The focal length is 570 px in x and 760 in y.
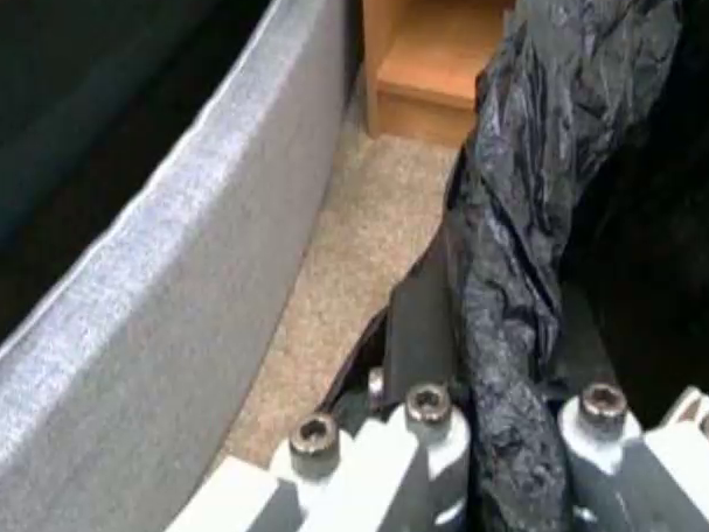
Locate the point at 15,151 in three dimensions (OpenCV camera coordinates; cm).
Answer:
(-19.4, -5.0, 35.5)

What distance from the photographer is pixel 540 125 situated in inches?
4.76

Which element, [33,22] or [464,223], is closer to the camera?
[464,223]

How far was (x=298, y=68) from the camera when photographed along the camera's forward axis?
556 mm

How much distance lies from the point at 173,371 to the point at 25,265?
108mm

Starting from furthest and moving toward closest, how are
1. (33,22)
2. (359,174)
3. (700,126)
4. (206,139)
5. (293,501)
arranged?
(359,174) → (206,139) → (33,22) → (700,126) → (293,501)

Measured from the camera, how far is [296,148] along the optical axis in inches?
22.50

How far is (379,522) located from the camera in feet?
0.253

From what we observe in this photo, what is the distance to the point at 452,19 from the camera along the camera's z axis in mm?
802

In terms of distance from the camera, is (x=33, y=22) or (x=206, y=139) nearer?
(x=33, y=22)

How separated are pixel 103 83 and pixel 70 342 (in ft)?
0.442

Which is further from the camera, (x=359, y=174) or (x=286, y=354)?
(x=359, y=174)

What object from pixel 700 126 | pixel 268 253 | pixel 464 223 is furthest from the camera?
pixel 268 253

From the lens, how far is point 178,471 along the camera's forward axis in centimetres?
46.0

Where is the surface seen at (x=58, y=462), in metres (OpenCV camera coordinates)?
(-0.170, 0.086, 0.353)

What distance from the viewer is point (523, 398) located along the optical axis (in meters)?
0.098

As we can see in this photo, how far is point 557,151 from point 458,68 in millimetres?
644

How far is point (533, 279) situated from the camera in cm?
11.1

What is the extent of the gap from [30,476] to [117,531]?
0.088 meters

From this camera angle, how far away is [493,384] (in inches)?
3.93

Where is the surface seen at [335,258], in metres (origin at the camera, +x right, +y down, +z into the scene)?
(-0.017, -0.006, 0.641)

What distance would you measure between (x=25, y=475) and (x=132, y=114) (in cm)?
19.8

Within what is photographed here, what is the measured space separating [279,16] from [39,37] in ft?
0.858
